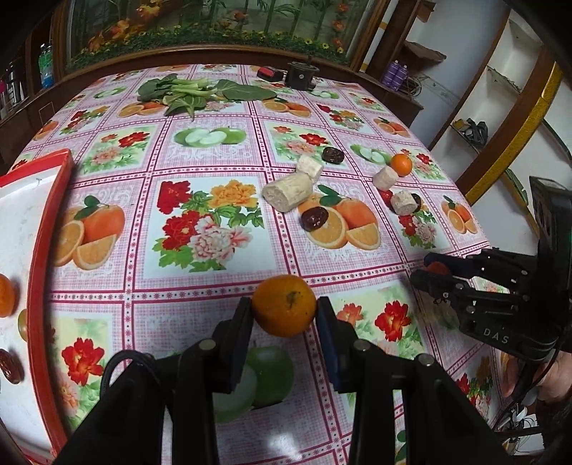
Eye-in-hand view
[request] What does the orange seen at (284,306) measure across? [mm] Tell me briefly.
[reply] For the orange seen at (284,306), the width is 33 millimeters.
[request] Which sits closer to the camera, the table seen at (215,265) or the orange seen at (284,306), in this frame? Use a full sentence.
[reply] Of the table seen at (215,265) and the orange seen at (284,306), the one in front from the camera's view is the orange.
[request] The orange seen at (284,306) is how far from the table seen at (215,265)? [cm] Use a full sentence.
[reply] Measured point to point, the table seen at (215,265) and the orange seen at (284,306) are 6.9 centimeters apart.
